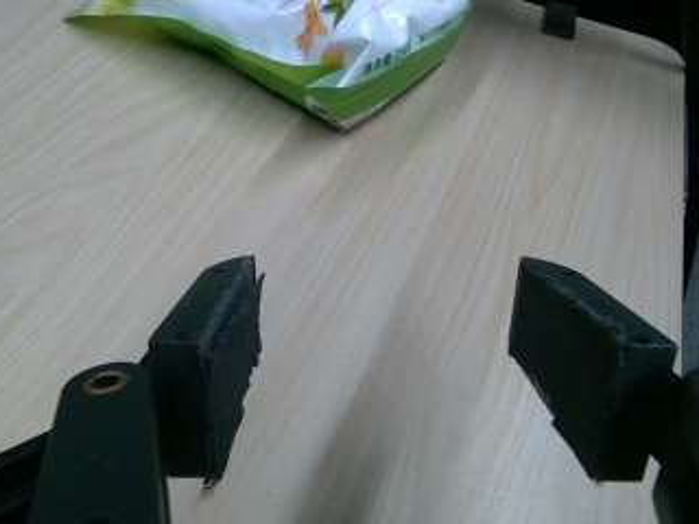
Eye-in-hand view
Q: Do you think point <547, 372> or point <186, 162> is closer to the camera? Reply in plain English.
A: Weighing point <547, 372> against point <186, 162> for camera distance, the nearer is point <547, 372>.
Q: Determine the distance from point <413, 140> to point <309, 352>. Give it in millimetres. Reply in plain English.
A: A straight line from point <413, 140> to point <309, 352> would be 124 mm long.
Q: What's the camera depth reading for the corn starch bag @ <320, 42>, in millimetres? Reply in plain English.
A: The corn starch bag @ <320, 42> appears at a camera distance of 210 mm.
